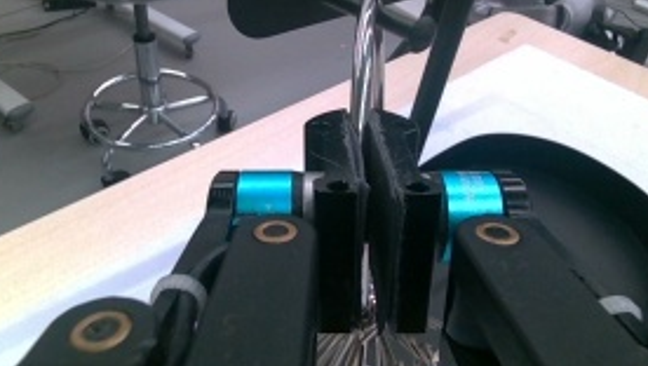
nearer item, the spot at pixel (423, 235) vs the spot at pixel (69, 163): The spot at pixel (423, 235)
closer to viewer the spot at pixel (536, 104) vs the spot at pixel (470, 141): The spot at pixel (470, 141)
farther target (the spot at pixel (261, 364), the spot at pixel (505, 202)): The spot at pixel (505, 202)
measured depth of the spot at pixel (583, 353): 5.4 cm
